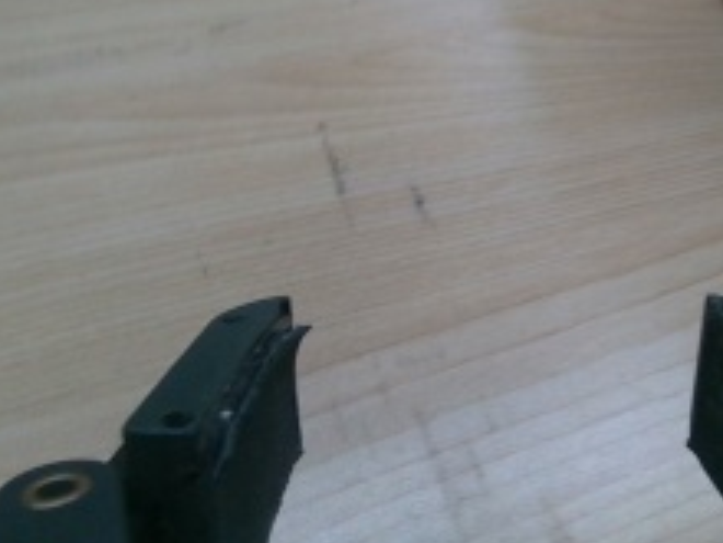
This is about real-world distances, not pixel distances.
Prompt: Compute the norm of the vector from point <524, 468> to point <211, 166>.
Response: roughly 125 mm

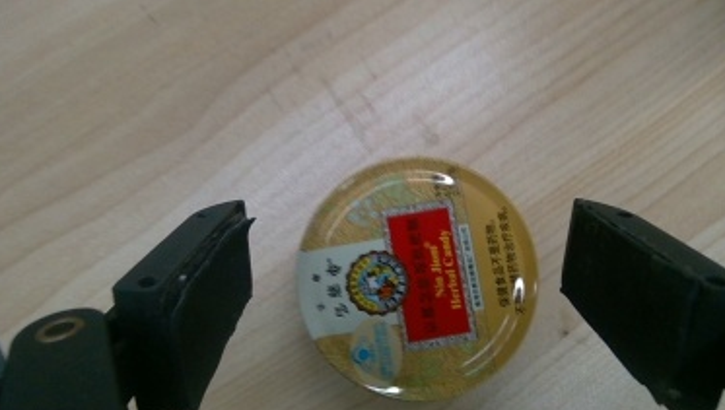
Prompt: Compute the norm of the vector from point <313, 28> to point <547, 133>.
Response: roughly 93 mm

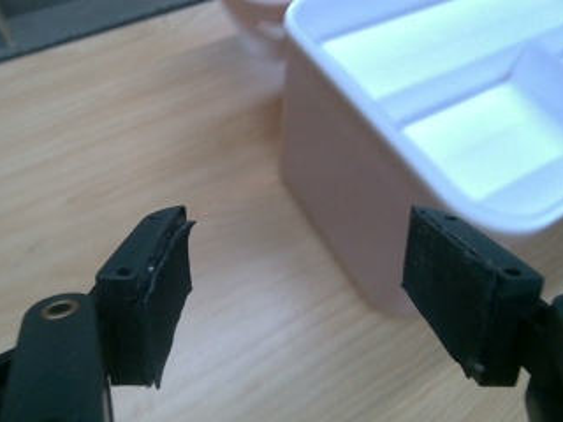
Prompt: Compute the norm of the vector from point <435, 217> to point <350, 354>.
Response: roughly 169 mm

